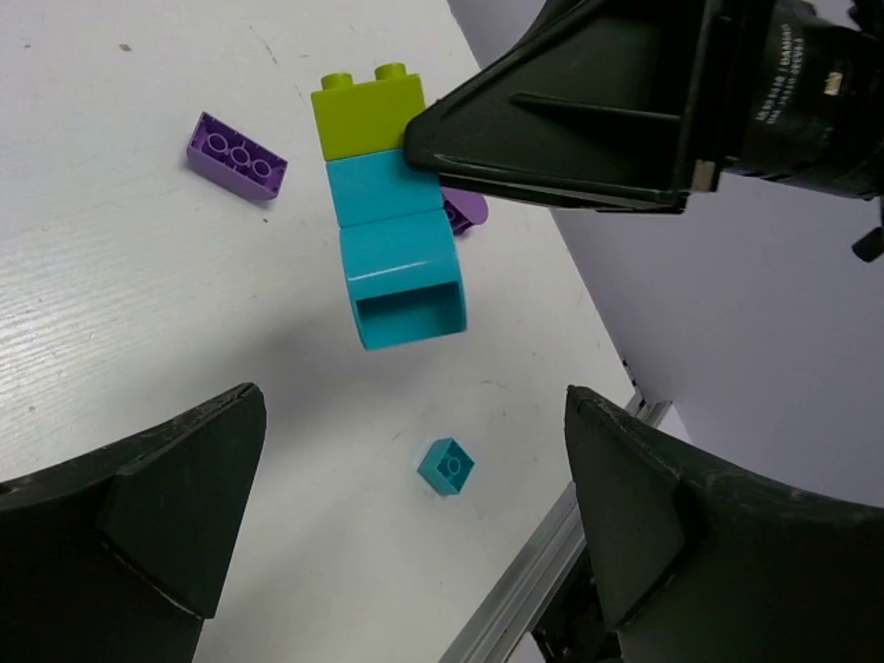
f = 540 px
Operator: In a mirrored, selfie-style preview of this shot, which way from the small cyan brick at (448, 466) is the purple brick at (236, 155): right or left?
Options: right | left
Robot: right
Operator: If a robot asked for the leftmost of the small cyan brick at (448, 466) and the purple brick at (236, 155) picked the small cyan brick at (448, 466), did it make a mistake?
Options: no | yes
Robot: yes
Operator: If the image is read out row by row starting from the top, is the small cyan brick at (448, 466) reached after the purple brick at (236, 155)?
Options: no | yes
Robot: yes
